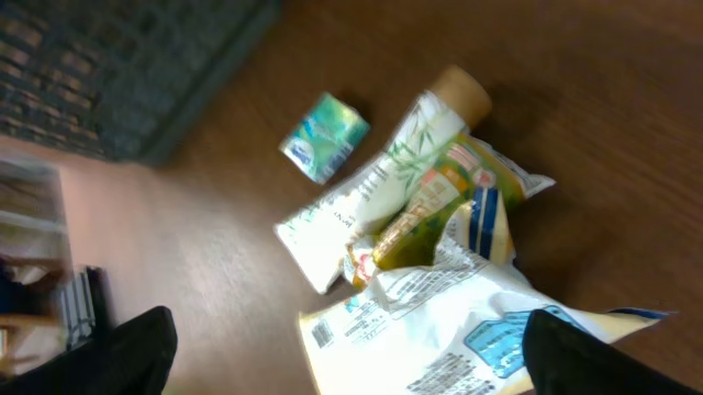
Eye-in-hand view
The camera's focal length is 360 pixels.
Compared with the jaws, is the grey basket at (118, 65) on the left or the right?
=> left
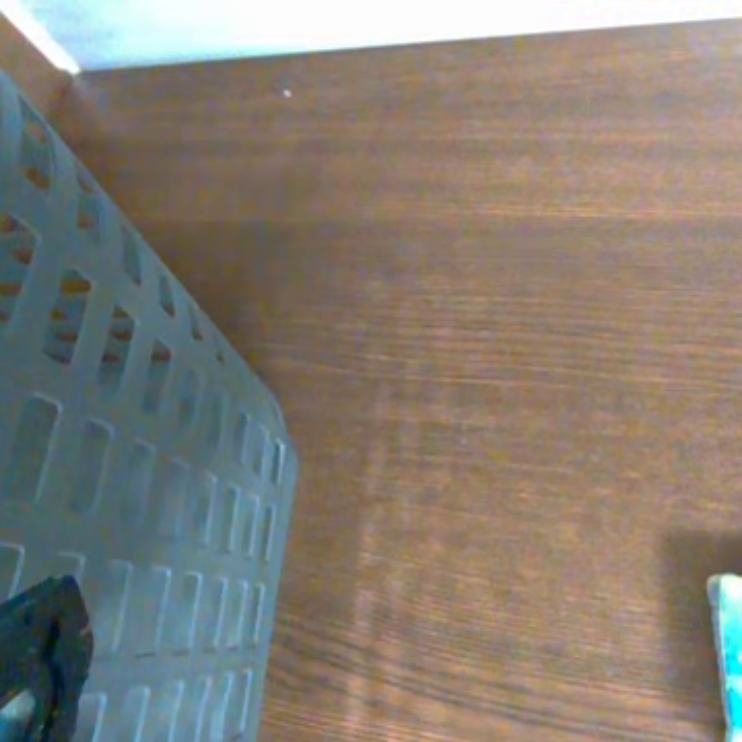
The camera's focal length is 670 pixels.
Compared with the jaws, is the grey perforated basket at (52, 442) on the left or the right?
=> left
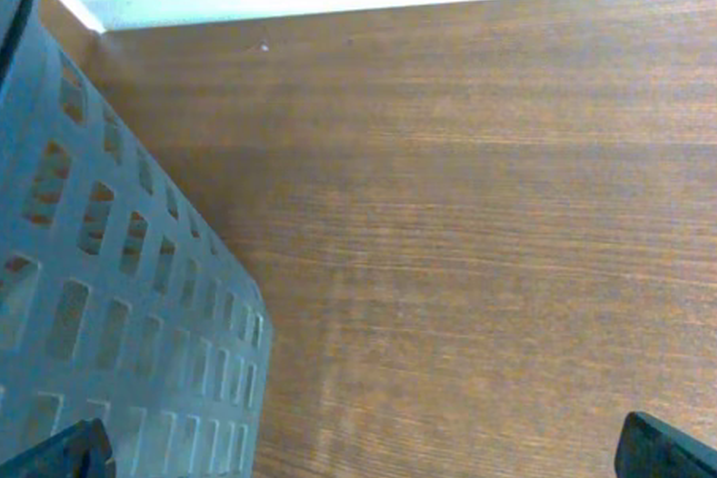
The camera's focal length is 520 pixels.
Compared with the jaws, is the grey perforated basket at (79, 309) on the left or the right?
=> left
